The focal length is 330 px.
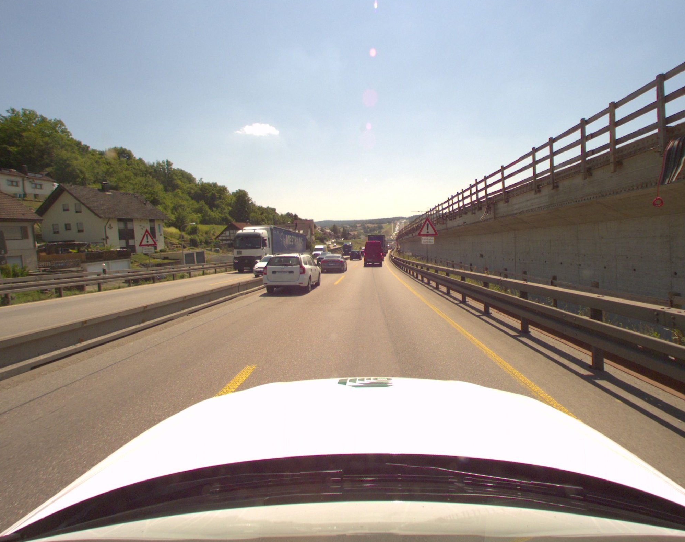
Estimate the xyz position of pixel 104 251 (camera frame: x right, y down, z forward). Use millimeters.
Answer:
(-34097, -2897, 49851)

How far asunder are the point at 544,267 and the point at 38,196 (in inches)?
3508

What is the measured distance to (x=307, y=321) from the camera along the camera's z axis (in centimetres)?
766

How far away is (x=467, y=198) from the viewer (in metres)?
19.7

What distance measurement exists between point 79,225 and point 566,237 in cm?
6002

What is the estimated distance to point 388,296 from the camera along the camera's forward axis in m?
11.5

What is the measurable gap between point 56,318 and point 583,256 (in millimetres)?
15993

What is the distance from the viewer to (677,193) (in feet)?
22.1

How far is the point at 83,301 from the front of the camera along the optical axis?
42.2 feet

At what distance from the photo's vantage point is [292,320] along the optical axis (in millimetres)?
7927

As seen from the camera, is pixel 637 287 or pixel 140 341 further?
pixel 637 287

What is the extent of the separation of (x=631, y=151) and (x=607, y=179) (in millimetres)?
938

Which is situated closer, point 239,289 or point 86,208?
point 239,289

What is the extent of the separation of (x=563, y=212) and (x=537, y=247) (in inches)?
140

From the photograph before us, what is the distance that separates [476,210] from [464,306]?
36.8 feet

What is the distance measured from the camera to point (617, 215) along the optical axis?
9.19 m

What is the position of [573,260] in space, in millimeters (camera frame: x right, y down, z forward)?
(8421, -391, 11613)

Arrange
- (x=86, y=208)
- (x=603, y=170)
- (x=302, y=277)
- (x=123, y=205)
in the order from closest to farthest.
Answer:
(x=603, y=170)
(x=302, y=277)
(x=86, y=208)
(x=123, y=205)

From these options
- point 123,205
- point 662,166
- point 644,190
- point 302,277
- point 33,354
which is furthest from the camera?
point 123,205

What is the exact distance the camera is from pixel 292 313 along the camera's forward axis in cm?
867

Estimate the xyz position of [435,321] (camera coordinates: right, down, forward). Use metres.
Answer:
(2.08, 1.09, 7.37)

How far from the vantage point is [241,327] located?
729 cm

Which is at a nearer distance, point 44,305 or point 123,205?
point 44,305
